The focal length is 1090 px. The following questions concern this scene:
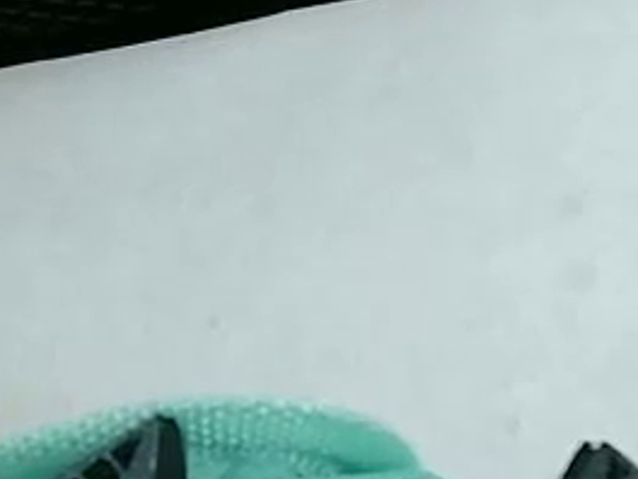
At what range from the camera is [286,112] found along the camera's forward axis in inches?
14.34

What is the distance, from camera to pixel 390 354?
1.050 ft

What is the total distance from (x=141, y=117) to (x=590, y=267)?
15.6 cm

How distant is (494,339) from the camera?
318 mm

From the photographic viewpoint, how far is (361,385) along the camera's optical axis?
317mm

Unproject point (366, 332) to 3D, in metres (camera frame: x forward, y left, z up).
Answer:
(0.325, -0.014, -0.028)

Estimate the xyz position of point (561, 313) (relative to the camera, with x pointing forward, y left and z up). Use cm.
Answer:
(31.9, -7.0, -2.2)

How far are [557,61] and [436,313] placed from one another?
9.5cm

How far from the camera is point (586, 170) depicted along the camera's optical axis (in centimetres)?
33.9

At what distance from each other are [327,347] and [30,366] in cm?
9.4

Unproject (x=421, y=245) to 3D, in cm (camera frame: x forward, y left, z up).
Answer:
(33.5, -3.1, -0.2)

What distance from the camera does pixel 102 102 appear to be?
1.237ft

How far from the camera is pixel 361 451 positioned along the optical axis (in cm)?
15.1

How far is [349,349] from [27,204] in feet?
0.401

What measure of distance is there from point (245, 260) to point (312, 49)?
0.264 ft

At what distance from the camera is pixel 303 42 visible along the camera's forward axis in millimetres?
376

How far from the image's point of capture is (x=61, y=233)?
0.355 meters

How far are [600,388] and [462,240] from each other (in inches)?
2.36
